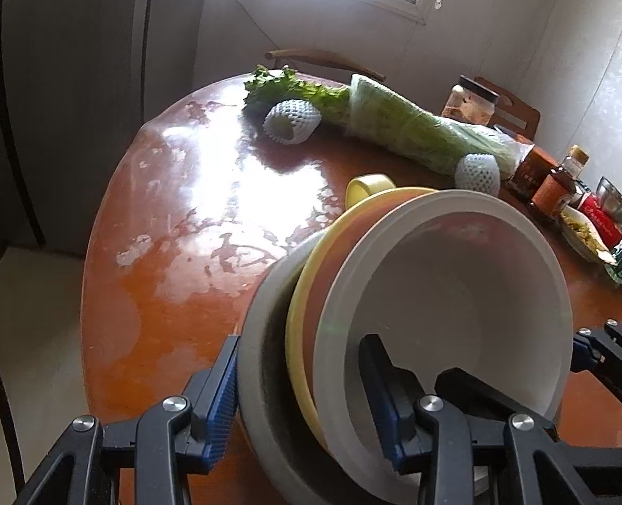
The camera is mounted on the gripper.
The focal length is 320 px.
Compare the depth of the spot at pixel (563, 204) and the spot at pixel (390, 16); which is closer to the camera? Answer in JSON. -> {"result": "spot at pixel (563, 204)"}
If I'm looking through this camera, how far away is the spot at pixel (74, 58) (cm)? Answer in JSON. -> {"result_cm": 49.9}
Depth of the spot at pixel (145, 185) from the viewer (cm)? Answer in JSON. -> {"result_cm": 24.8}
For the log: distance between the spot at pixel (462, 155) and the spot at pixel (145, 185) (cm)? Answer in JSON. -> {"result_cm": 38.0}
the depth at the spot at pixel (353, 300) (cm)? Answer in JSON. -> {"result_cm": 8.4}
Between the spot at pixel (74, 58) and the spot at pixel (390, 16), what's the distance (cm)? Answer in JSON. -> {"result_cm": 117.2}
